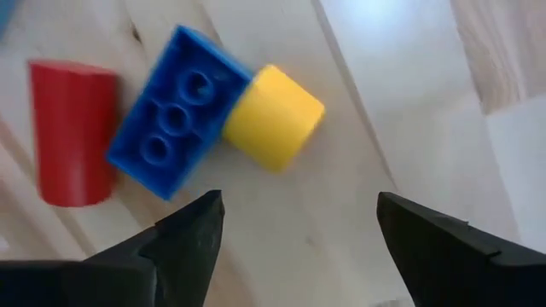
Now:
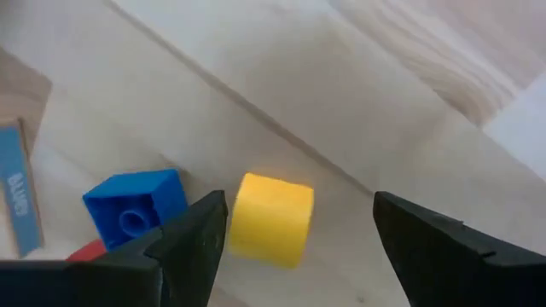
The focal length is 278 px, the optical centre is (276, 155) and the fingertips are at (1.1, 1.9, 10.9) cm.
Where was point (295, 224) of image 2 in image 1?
[296, 130]
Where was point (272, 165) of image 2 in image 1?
[299, 69]
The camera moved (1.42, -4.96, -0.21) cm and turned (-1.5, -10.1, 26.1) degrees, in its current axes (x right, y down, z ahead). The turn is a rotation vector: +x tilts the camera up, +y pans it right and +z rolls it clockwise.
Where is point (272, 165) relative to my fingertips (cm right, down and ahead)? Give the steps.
In image 1: (299, 69)
Lens distortion: small
With the camera's turn undone = (299, 69) rotated by (1.5, 10.1, -26.1) degrees = (305, 47)
Shift in y = 47 − 165 = -118 px
Pixels from centre = 47 − 155 = -108 px
Depth = (focal length × move down − pixels from centre × move ahead) ÷ shift = (278 × (-4.96) − (-108) × (-0.21)) ÷ (-118) = (-1378.88 − 22.68) ÷ (-118) = -1401.56 ÷ (-118) = 11.9 cm
Right of the camera = (x − centre x) × depth ÷ focal length = (272 − 276) × 11.9 ÷ 278 = -0.2 cm
Down from the camera = (y − centre y) × depth ÷ focal length = (165 − 155) × 11.9 ÷ 278 = 0.4 cm
Offset = (right, down, depth) − fingertips = (-0.2, 0.4, 11.9) − (1.1, 1.9, 10.9) = (-1.3, -1.5, 1.0) cm
Would closing now pinch that exact spot? maybe
